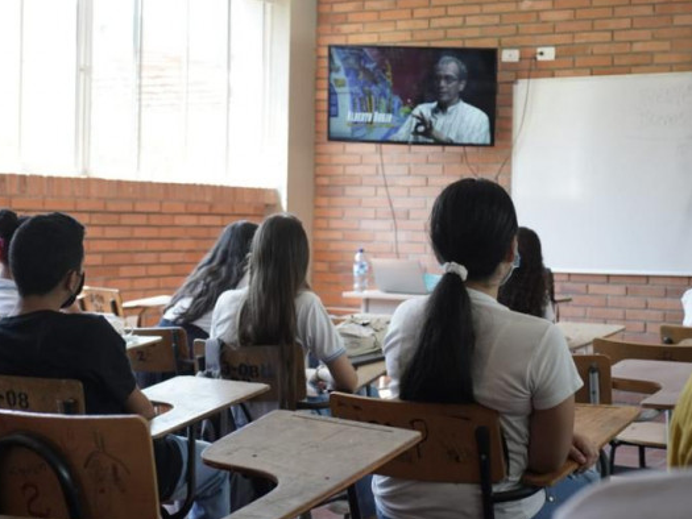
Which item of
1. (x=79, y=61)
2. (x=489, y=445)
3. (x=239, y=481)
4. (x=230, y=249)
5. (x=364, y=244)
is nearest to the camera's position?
(x=489, y=445)

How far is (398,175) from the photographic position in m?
7.38

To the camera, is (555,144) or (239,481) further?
(555,144)

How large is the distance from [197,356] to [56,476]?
64.3 inches

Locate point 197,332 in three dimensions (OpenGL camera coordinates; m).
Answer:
(-0.59, -0.29, -3.85)

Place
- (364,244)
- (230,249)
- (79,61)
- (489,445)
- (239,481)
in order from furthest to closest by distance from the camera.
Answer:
(364,244) > (79,61) > (230,249) > (239,481) > (489,445)

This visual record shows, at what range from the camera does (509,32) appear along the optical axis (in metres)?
6.98

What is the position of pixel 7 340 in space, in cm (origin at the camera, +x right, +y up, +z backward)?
(-79, -19, -227)

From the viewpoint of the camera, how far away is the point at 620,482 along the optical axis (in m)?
0.61

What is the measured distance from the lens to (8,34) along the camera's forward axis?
5.74 meters

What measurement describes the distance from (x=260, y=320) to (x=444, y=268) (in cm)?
106

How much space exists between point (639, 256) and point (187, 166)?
10.7 feet

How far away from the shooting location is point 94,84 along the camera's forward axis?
629cm

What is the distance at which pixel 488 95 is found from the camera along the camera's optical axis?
22.4 ft

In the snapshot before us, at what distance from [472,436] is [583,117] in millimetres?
5060

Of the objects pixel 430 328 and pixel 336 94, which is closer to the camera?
pixel 430 328

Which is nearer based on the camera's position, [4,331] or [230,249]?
[4,331]

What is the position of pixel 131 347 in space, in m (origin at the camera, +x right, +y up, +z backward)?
(-0.73, -0.30, -3.29)

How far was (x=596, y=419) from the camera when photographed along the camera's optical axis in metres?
2.41

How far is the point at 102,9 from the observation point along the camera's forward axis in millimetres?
6328

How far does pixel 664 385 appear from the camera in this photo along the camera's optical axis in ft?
8.90

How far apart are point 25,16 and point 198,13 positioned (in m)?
1.51

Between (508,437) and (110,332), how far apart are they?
956mm
